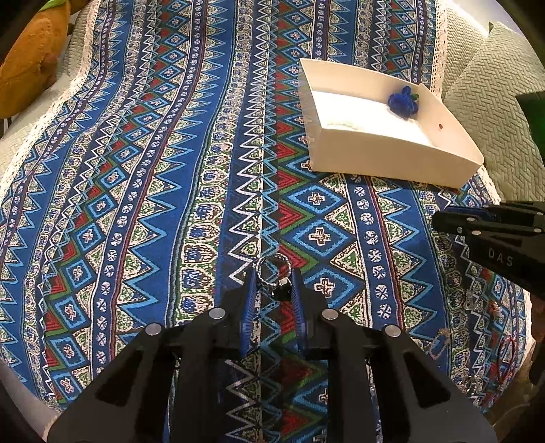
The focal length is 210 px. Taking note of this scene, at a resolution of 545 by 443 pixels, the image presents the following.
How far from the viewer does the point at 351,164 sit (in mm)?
166

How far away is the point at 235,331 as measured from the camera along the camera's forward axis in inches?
2.67

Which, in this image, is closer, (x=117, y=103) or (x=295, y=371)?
(x=295, y=371)

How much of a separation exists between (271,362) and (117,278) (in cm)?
12.8

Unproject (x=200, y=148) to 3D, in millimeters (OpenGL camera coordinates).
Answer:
(-72, 76, -195)

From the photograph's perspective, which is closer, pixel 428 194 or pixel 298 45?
pixel 428 194

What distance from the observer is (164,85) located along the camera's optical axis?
0.253 metres

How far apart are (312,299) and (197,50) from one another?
38.8cm

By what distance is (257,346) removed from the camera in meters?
0.110

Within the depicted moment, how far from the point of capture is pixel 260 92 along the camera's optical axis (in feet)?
0.811

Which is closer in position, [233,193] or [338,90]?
[233,193]

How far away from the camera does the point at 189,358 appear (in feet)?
0.165

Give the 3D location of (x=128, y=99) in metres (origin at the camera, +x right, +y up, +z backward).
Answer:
(-0.236, 0.203, -0.241)

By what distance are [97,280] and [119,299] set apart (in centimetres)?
3.2

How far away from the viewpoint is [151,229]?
0.148m

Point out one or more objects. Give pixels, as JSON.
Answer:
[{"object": "silver ring", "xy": [272, 274]}]

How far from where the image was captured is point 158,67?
9.73 inches
